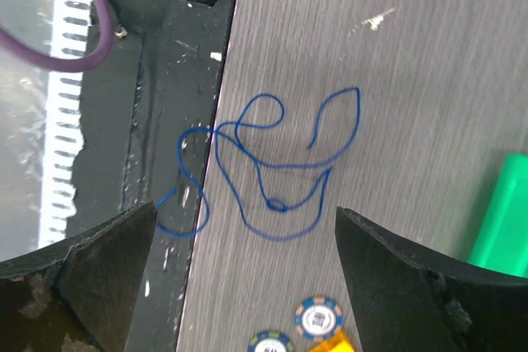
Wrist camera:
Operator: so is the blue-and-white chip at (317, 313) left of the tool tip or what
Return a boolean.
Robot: False
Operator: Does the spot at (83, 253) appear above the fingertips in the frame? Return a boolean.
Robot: False
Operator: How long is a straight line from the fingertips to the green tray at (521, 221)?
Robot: 18.5 centimetres
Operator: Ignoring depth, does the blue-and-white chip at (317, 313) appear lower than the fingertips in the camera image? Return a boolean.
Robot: True
